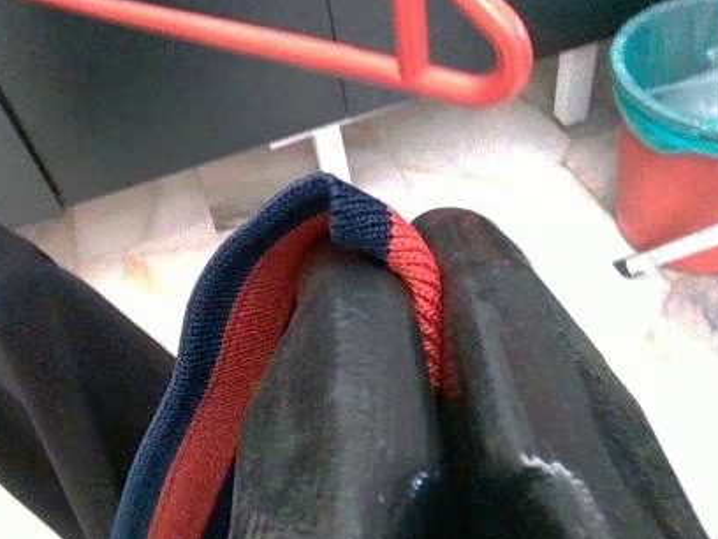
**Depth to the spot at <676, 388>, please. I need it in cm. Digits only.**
86.1

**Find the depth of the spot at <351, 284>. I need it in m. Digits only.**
0.073

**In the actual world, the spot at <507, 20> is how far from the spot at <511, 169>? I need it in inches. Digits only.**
38.0

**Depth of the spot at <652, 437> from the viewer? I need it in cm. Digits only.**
6.5

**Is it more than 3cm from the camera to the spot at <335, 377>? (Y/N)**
Y.

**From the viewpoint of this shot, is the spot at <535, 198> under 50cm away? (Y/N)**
N.

